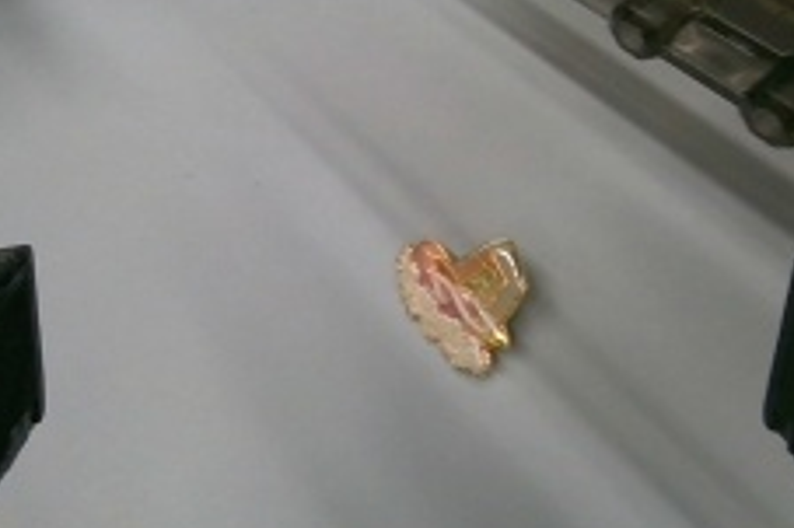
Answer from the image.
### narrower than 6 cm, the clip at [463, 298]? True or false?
True.

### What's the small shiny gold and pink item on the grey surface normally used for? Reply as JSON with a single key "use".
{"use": "looks like a small claw clip, normally used for holding hair in place"}

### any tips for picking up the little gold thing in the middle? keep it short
Grip gently, avoid crushing it

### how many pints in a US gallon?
8 pints

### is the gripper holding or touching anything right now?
No, nothing

